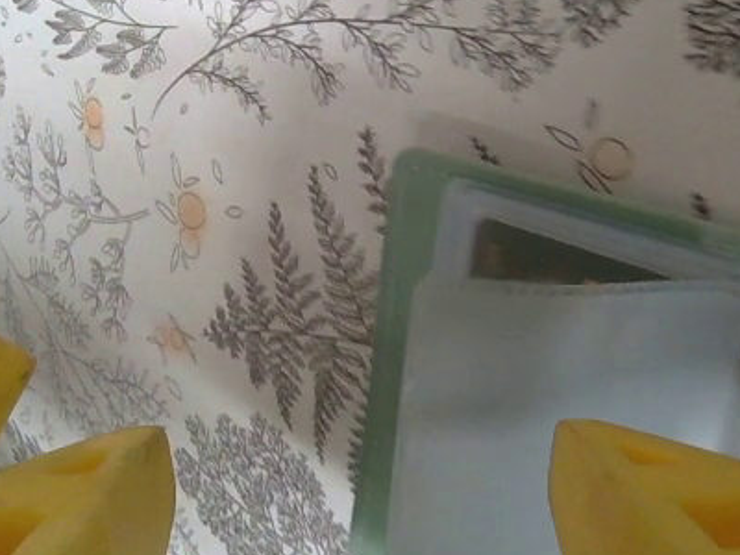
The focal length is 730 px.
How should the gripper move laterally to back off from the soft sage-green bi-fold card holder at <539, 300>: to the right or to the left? left
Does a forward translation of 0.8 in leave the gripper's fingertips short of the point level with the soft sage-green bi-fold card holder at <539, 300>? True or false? true
